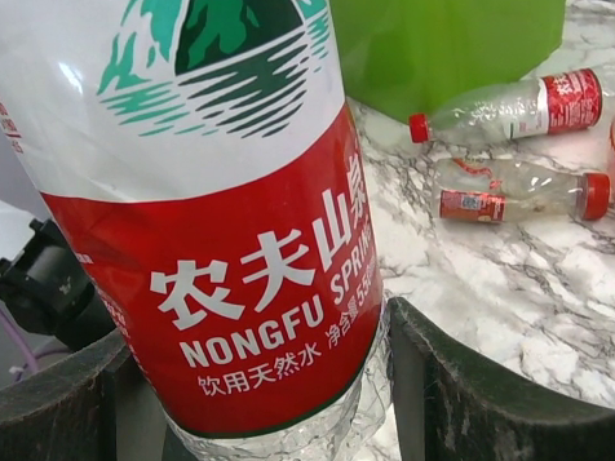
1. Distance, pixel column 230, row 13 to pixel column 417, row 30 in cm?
47.3 centimetres
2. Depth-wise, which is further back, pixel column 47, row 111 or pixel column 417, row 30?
pixel column 417, row 30
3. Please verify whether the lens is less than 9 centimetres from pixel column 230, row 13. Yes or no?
yes
